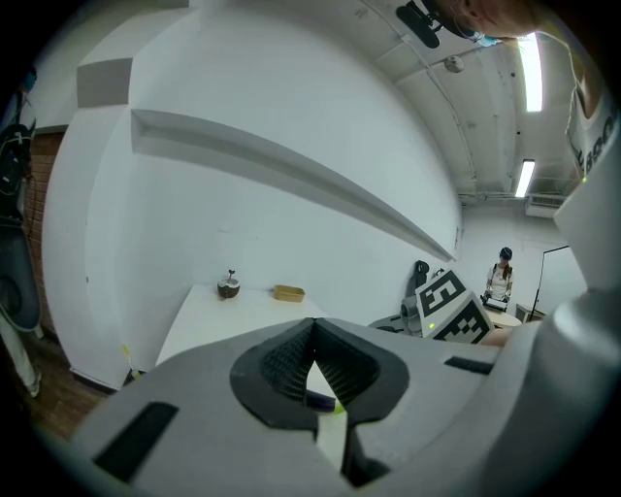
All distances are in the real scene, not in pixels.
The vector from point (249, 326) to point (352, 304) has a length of 97 cm.
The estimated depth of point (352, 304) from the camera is 121 cm.
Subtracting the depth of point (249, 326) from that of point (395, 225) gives 91 cm.
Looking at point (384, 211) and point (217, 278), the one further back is point (384, 211).
